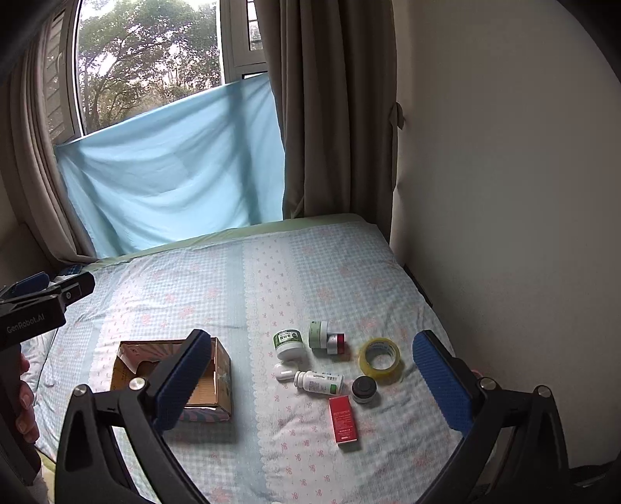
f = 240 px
Query: Of the black-lidded pot at (364,389) and the green-lidded white jar at (288,343), which has the smaller depth?
Result: The black-lidded pot
Query: Which is the far one, the bed at (272,279) or the small white case at (285,373)?
Result: The bed
Query: Is the yellow tape roll at (379,361) more distant from the camera than 30 cm? Reply YES or NO.
Result: YES
Query: How much further from the camera does the red cap at (340,344) appear to be than the red box at (344,425)?
Result: 14.0 cm
Query: Please estimate how far the black-lidded pot at (364,389) lies from the wall at (505,194).
Result: 57.0 cm
Query: Determine the distance from the green-lidded white jar at (288,343) to the red cap at (340,344).
Result: 12.1 cm
Query: In this picture, how far from the camera is pixel (247,84)?
Result: 77.7 cm
